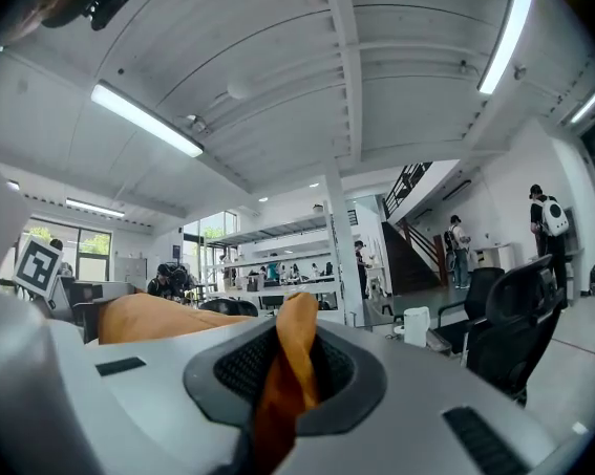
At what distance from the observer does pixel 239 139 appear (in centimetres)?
170.9

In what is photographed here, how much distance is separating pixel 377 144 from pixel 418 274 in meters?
3.65

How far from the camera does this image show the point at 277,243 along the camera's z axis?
8383mm

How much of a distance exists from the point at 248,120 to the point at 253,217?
6.68 meters

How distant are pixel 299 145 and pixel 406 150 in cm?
165.5

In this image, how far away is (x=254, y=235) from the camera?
2301 mm

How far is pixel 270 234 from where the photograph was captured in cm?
240.7

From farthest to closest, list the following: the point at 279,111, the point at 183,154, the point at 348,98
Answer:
the point at 183,154
the point at 279,111
the point at 348,98

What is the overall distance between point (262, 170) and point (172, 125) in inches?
60.15

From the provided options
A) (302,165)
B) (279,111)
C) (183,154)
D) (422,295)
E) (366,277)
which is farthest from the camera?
(366,277)

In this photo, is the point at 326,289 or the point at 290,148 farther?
the point at 290,148

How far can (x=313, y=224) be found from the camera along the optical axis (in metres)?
2.16

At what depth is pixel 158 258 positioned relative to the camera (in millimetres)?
3731

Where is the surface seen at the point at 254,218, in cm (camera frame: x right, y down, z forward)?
(-219.4, -96.8, 786.4)

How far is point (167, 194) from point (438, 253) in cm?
613.7

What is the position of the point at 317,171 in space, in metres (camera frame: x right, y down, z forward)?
(0.316, -1.039, 2.370)

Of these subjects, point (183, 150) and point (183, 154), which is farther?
point (183, 154)

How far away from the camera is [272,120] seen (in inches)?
59.22

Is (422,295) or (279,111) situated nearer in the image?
(279,111)

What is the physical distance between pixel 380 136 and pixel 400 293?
11.379ft

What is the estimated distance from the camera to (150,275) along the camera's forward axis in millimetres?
3376

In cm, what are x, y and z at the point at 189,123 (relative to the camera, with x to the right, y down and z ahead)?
(-91.0, -97.3, 100.1)

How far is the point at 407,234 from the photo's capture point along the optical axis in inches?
197.55
